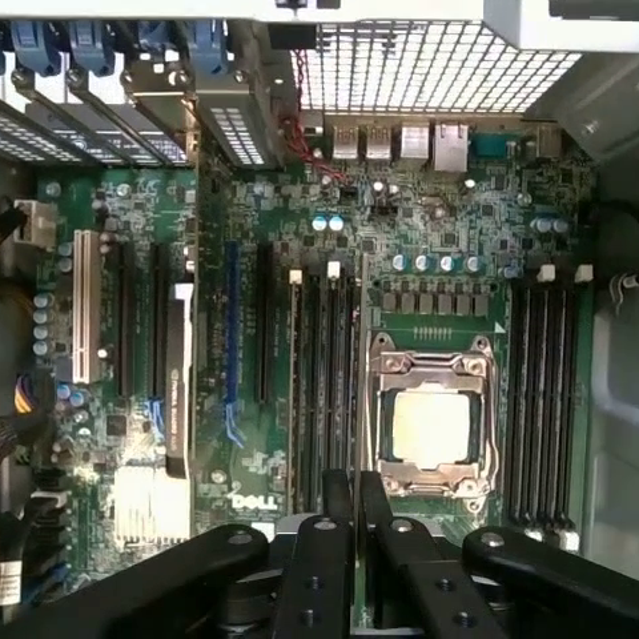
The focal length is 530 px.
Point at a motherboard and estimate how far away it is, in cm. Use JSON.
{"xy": [249, 333], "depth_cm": 30.3}
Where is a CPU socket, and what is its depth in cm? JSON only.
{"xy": [433, 400], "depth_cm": 29.5}
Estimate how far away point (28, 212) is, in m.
0.276
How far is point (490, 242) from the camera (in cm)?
29.6
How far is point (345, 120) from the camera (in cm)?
26.7
